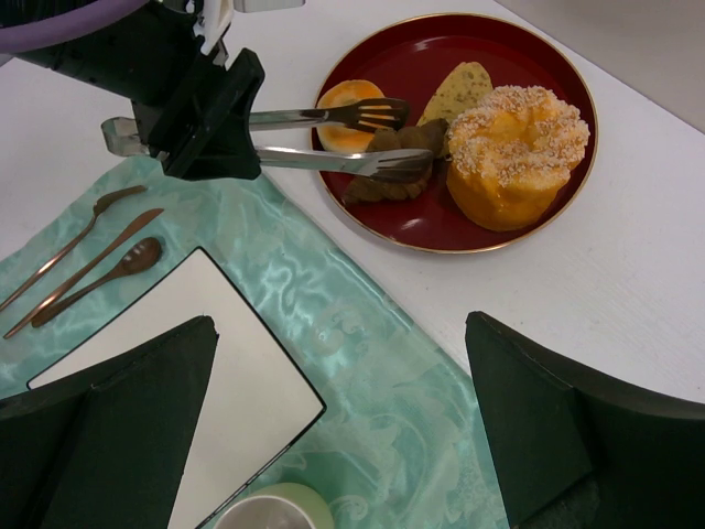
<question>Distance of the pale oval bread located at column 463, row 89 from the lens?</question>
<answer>Roughly 45.4 centimeters from the viewpoint.</answer>
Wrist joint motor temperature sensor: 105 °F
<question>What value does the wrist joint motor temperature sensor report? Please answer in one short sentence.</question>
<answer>The wrist joint motor temperature sensor reports 105 °F.</answer>
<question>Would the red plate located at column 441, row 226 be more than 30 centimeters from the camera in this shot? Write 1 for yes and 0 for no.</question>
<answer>1</answer>
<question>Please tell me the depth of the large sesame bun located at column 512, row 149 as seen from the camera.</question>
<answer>Maybe 40.2 centimeters.</answer>
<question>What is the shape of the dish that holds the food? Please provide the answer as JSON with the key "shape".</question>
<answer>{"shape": "round"}</answer>
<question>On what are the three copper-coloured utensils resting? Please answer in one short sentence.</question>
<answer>The three utensils are resting on the shiny green cloth.</answer>
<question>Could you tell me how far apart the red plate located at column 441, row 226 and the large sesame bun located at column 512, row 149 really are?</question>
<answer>I get 9.9 centimeters.</answer>
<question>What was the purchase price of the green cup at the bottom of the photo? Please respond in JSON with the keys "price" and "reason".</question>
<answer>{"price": null, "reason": "The price of the cup cannot be determined from the photo."}</answer>
